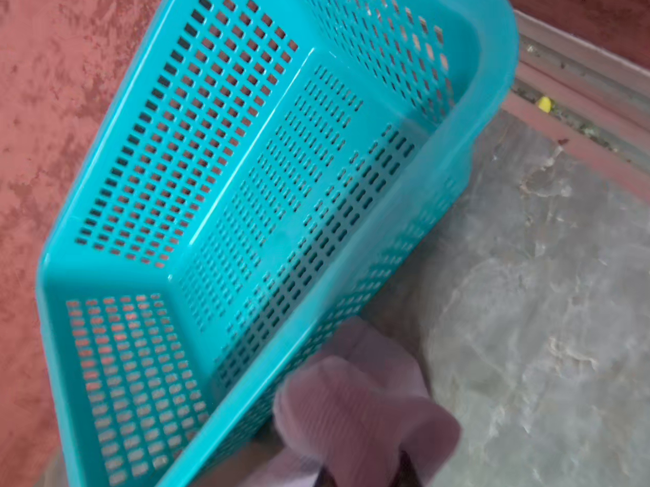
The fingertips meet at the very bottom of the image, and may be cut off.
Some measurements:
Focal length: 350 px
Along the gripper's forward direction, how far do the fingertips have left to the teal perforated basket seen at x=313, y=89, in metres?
approx. 0.284 m
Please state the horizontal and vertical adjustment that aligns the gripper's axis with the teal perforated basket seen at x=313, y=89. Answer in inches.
left by 1.8 in and up by 3.4 in
